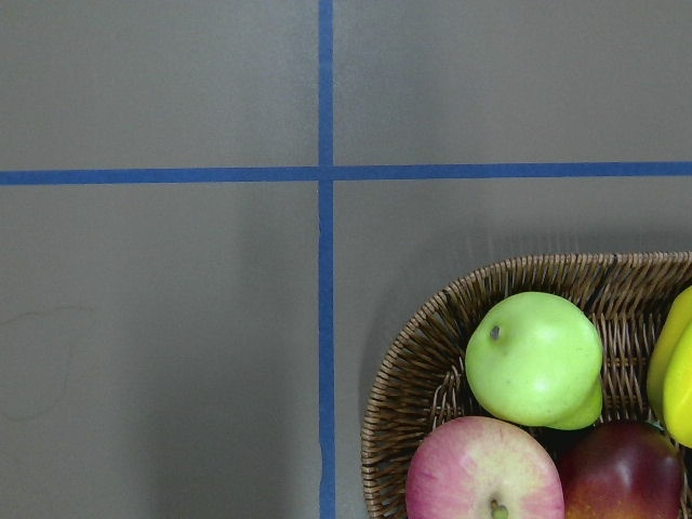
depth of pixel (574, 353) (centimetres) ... 26.0
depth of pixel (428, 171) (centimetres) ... 34.6
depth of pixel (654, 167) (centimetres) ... 34.6
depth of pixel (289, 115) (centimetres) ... 35.0
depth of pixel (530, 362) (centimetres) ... 26.5
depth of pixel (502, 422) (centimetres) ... 27.3
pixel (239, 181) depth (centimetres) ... 34.4
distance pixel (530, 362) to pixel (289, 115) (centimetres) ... 22.5
